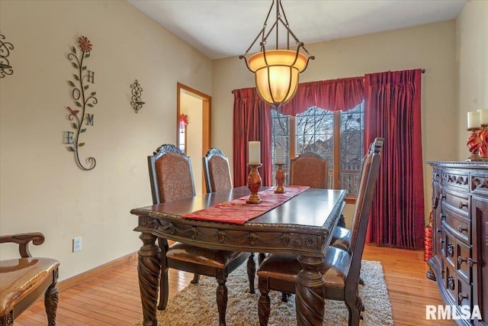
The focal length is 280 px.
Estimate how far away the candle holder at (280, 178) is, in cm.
247.7
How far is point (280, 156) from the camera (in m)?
2.354
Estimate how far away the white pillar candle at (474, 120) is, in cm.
206.4
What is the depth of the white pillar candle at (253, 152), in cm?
175.6
